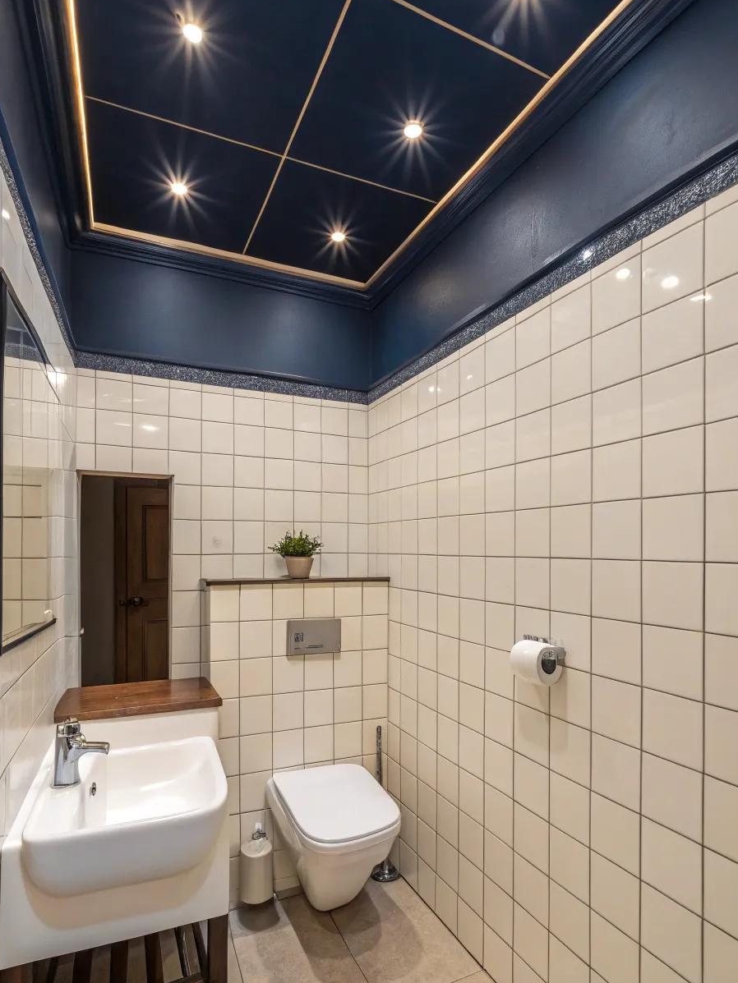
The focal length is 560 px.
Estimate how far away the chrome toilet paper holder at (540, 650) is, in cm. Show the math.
Endpoints: (516, 642), (564, 665)
Actual span ≈ 15.3 cm
Span in pixels = √((564 - 516)² + (665 - 642)²) = 53 px
Depth = focal length × actual span / span in pixels = 560 × 15.3 / 53 = 161.7 cm
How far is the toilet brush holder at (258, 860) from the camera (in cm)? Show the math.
Endpoints: (257, 823), (257, 906)
Actual span ≈ 33.0 cm
Span in pixels = 906 - 823 = 83 px
Depth = focal length × actual span / span in pixels = 560 × 33.0 / 83 = 222.7 cm
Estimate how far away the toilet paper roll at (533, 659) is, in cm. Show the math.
Endpoints: (510, 662), (565, 662)
Actual span ≈ 15.5 cm
Span in pixels = 565 - 510 = 55 px
Depth = focal length × actual span / span in pixels = 560 × 15.5 / 55 = 157.8 cm
